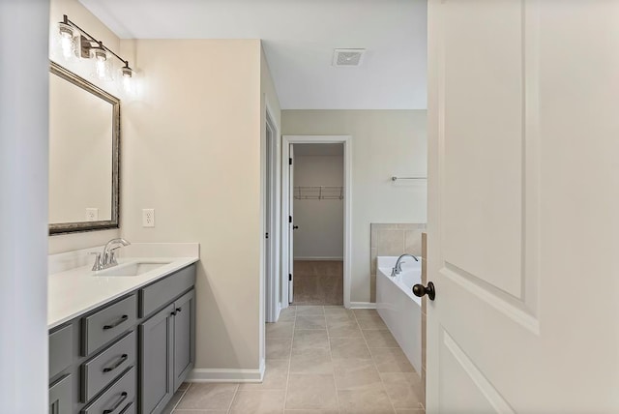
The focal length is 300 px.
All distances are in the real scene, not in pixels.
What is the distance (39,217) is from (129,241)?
1.82 meters

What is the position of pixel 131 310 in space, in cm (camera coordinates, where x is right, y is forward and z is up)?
(-82, 138, -48)

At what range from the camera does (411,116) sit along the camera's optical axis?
3.62 meters

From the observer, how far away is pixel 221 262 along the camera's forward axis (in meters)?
2.10

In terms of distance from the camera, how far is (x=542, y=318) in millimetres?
489

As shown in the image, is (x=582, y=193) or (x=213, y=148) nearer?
(x=582, y=193)

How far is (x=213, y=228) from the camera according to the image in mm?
2098

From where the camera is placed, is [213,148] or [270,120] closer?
[213,148]

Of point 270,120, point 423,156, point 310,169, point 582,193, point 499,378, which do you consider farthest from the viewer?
point 310,169

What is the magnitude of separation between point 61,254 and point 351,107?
3.04 m

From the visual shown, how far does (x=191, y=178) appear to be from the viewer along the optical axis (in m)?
2.10

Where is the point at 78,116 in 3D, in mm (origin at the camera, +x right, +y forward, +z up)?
(-1338, 1734, 525)

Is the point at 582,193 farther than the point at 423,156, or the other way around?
the point at 423,156

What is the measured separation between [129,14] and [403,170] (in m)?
2.97

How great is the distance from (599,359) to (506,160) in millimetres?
346

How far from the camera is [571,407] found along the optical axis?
1.43 ft

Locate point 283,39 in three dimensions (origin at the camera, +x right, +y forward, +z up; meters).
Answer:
(-0.18, 2.08, 1.17)

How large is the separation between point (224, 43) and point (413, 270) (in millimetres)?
2900

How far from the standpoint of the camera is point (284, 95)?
317 cm

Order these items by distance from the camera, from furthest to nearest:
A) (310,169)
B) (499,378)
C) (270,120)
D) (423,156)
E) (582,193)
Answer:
(310,169) > (423,156) > (270,120) > (499,378) > (582,193)

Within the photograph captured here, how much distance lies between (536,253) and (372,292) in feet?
10.7

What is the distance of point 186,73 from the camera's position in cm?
210

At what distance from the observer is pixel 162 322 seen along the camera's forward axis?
64.8 inches
